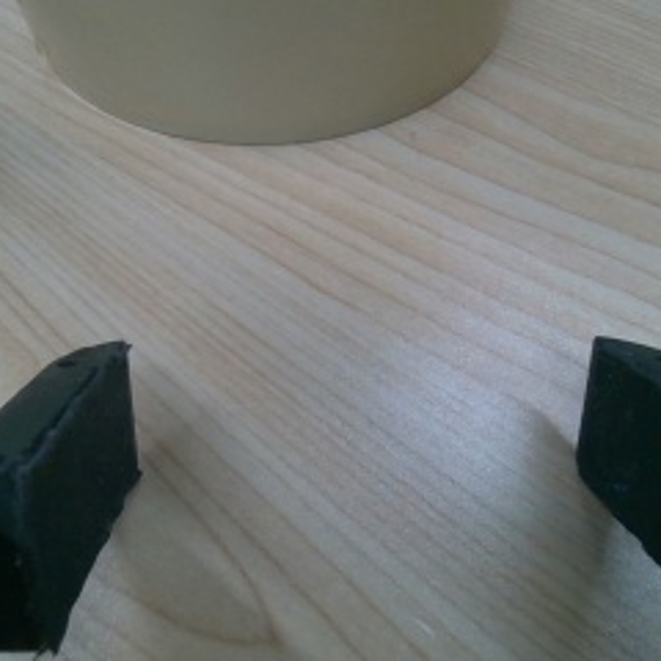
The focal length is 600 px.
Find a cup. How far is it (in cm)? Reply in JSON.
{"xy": [254, 72], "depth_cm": 12.2}
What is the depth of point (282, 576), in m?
0.094
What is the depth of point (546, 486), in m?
0.101
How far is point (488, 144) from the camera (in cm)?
14.0
